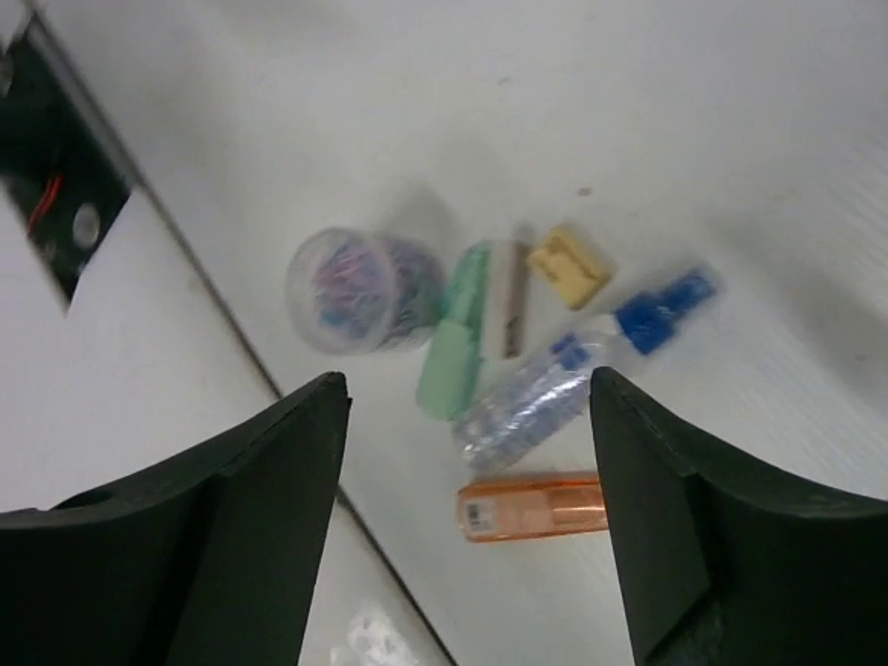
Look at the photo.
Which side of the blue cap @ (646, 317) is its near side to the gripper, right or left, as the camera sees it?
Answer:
left
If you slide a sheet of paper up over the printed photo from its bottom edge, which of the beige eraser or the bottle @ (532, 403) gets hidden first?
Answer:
the bottle
